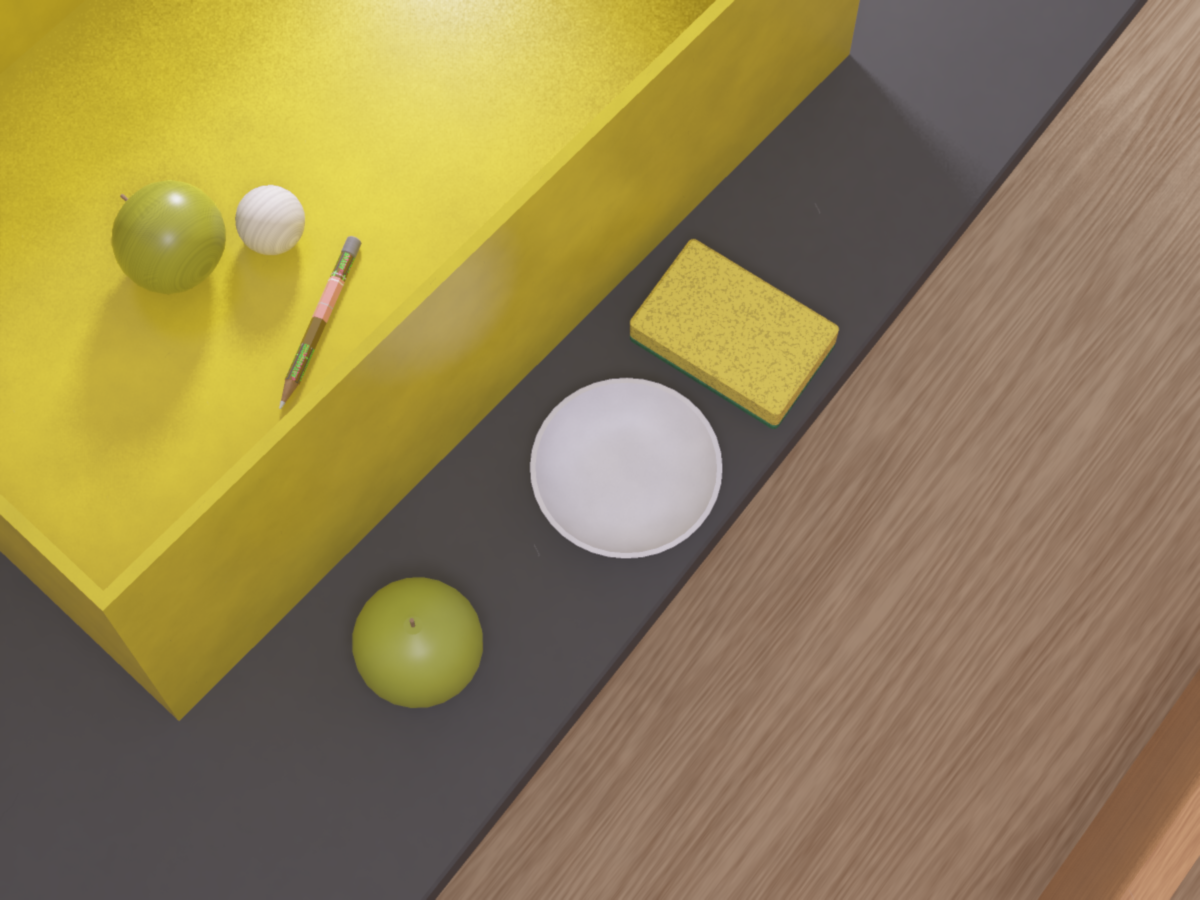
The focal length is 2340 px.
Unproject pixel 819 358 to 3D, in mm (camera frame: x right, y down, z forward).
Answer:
(132, -55, 1414)

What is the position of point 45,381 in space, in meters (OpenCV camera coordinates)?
(-0.339, -0.042, 1.433)

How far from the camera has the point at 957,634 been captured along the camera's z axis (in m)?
2.165

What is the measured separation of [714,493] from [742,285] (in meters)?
0.135

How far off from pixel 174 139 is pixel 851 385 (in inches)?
36.54

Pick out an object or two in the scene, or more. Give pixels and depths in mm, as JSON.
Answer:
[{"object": "ball", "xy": [270, 220], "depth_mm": 1427}, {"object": "bowl", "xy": [626, 468], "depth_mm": 1411}]

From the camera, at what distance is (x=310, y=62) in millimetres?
1512

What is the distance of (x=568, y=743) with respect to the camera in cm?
213.0

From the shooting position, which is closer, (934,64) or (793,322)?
(793,322)

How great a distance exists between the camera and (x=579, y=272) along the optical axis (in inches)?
54.45

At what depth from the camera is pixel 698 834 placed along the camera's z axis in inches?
82.67

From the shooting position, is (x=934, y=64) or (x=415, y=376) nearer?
(x=415, y=376)

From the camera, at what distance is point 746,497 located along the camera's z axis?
141.4cm

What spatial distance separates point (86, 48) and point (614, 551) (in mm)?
488

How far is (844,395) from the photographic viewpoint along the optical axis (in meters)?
2.250

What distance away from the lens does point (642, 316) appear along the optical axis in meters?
1.421

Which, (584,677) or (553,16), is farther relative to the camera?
(553,16)

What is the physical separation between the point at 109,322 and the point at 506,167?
0.873 ft
